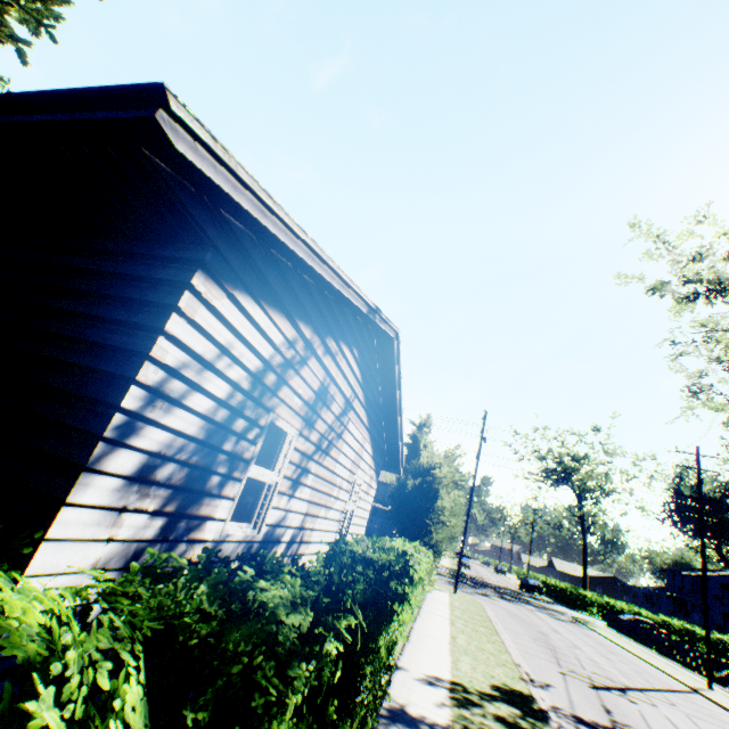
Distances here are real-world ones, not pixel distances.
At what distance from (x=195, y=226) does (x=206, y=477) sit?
2.52m

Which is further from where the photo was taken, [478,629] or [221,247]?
[478,629]

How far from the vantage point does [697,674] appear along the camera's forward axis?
821 inches

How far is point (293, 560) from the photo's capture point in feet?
13.2

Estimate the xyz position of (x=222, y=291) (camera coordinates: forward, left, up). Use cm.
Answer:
(360, 140, 73)

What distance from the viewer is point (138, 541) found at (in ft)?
10.4

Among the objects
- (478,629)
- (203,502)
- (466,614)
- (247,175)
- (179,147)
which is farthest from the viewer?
(466,614)

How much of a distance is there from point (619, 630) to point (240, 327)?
42.4 meters

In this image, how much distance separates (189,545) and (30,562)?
62.5 inches

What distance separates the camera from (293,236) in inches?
145

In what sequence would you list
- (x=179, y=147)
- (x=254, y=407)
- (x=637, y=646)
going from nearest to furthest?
1. (x=179, y=147)
2. (x=254, y=407)
3. (x=637, y=646)

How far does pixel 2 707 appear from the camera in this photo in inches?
43.9

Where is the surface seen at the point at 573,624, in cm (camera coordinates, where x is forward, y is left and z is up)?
(2706, -1552, -1932)

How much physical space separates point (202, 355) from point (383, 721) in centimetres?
597

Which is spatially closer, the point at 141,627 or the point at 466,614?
the point at 141,627

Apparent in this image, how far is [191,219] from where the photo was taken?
3.10 meters

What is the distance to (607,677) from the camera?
13.4 metres

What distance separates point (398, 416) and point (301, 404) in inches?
212

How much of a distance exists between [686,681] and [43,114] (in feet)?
92.9

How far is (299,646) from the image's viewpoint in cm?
235

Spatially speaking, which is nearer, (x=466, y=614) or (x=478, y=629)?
(x=478, y=629)

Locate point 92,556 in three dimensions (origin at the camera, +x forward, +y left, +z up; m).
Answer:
(2.79, 2.08, -1.47)

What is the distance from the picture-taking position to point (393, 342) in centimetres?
855
